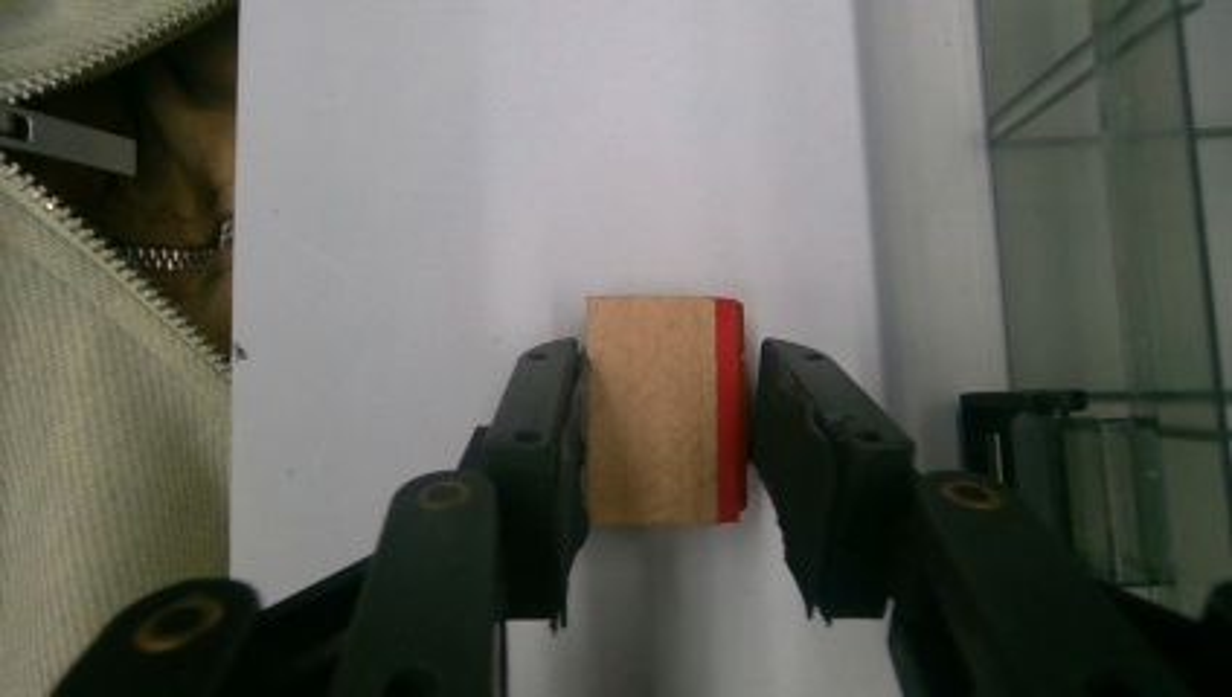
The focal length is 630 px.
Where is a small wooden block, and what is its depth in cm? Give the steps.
Pixel: (663, 410)
Edges: (666, 297), (666, 524)
Size in the image = 524 − 297 = 227 px
Actual size ≈ 3.2 cm
Distance from the camera = focal length × actual size ÷ size in the image = 630 × 3.2 ÷ 227 = 8.9 cm
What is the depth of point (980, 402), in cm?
10.0
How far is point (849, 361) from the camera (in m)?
0.113
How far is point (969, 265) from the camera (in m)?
0.113
